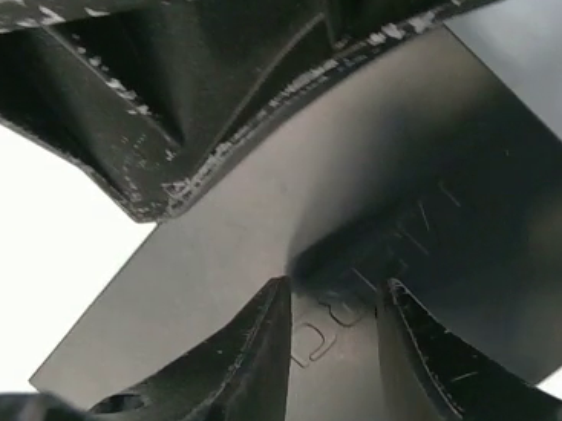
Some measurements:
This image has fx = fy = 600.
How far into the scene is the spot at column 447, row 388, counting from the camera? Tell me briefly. Approximately 78 millimetres.
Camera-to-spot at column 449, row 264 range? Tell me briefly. 147 millimetres from the camera.
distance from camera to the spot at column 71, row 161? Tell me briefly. Looks like 125 millimetres.
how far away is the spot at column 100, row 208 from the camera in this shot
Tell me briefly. 197 millimetres or so.
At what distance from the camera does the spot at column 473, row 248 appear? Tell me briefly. Roughly 145 millimetres.
